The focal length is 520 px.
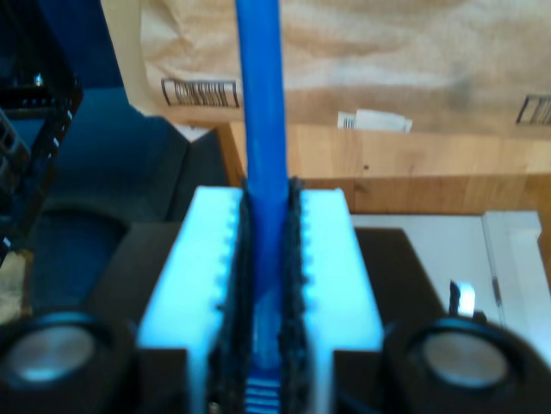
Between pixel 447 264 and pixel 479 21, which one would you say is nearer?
pixel 479 21

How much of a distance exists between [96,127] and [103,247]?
0.862 feet

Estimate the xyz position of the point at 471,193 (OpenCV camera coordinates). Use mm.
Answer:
(663, -41, 1845)

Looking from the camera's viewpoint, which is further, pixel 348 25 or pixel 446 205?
pixel 446 205

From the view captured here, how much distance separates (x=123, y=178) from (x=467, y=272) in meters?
1.294

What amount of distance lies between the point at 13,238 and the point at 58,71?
212 millimetres

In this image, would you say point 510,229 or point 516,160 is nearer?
point 516,160

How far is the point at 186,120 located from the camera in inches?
22.02

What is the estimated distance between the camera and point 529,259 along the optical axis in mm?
1840

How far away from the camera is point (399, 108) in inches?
20.33

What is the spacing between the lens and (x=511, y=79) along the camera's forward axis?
0.481m

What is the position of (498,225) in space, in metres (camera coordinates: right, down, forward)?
(0.781, 0.073, 1.907)

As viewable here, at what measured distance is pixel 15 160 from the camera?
1.574 feet

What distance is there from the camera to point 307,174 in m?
0.750

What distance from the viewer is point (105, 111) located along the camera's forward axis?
3.775ft

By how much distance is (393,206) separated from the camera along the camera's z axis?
194.6 cm

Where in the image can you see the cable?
(260, 129)

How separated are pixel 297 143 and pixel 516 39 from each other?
30.7cm
